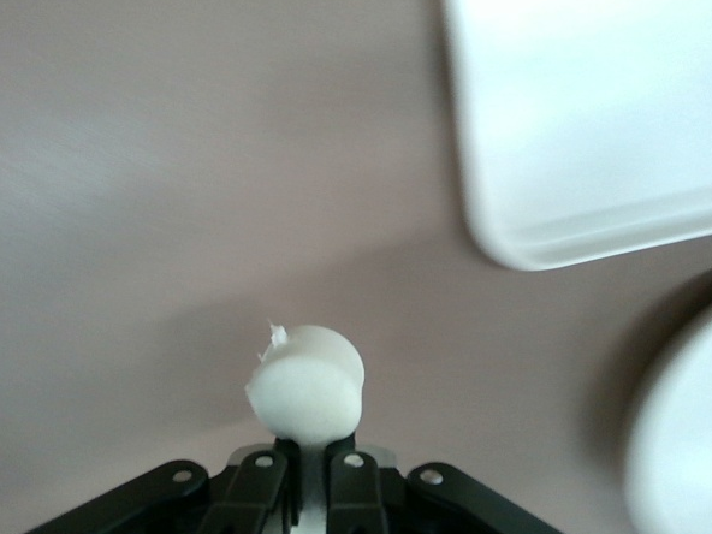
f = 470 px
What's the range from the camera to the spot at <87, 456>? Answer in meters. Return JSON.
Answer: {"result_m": 0.229}
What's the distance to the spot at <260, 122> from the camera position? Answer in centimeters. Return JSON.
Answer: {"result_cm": 19.4}
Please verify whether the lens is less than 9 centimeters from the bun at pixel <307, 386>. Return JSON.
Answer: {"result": false}
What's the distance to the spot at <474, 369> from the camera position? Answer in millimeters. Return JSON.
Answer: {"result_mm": 240}
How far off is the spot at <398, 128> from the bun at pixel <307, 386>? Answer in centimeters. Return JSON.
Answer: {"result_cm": 12.4}
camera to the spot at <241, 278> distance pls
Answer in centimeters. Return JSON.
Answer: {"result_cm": 21.2}
